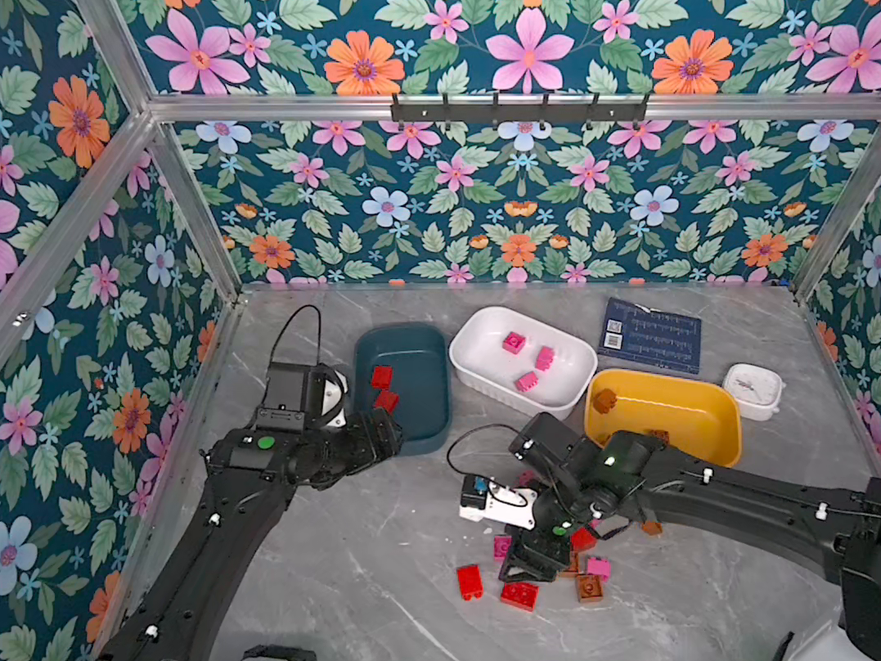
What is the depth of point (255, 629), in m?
0.822
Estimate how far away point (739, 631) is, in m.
0.818
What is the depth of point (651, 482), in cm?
56.2
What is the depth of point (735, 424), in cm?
94.5
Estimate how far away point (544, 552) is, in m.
0.693
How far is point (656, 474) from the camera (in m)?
0.567
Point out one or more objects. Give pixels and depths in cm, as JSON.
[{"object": "red lego brick upright", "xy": [469, 577], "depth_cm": 85.4}, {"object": "small white round dish", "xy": [757, 390], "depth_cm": 102.4}]
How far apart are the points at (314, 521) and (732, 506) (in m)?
0.639
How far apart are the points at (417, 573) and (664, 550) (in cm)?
36.4
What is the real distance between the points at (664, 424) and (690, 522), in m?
0.488
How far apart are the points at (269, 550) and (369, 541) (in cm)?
14.5
